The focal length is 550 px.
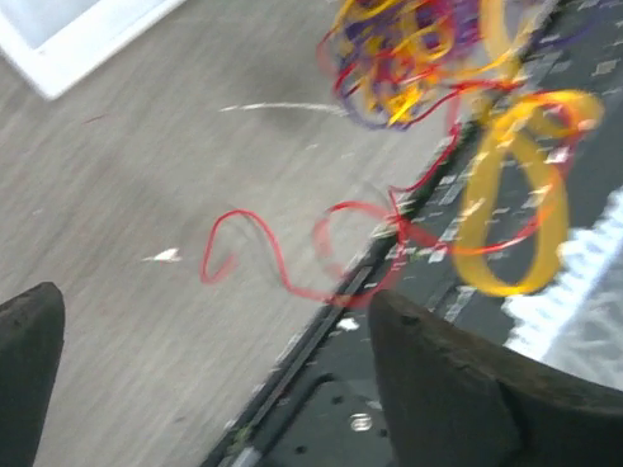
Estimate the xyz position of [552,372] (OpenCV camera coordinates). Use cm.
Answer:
(3.7, 2.2, 9.3)

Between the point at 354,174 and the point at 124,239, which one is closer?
the point at 124,239

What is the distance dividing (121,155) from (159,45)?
0.071 meters

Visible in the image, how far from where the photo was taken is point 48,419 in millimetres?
324

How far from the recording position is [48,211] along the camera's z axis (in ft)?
1.029

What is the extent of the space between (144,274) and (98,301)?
3.3cm

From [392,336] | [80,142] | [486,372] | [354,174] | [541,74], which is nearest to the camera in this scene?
[486,372]

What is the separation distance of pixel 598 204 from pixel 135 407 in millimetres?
333

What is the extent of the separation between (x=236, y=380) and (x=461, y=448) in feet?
0.893

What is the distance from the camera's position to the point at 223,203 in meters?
0.340

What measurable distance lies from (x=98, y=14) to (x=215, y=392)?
23.6cm

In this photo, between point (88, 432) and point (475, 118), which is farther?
point (475, 118)

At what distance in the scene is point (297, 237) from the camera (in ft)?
1.160

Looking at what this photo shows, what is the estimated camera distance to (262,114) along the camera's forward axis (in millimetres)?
341

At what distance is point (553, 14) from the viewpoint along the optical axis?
38.3 centimetres

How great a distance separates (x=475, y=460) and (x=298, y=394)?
281 mm

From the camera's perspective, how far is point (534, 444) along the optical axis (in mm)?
75

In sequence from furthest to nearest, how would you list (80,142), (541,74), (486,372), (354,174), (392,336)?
(541,74)
(354,174)
(80,142)
(392,336)
(486,372)

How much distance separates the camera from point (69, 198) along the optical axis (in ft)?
1.037

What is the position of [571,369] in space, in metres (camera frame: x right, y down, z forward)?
(0.173, 0.093, 0.404)

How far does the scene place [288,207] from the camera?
35.0cm

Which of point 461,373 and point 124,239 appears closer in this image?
point 461,373

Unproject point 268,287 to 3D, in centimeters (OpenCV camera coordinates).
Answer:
(-2.9, 3.4, 35.2)
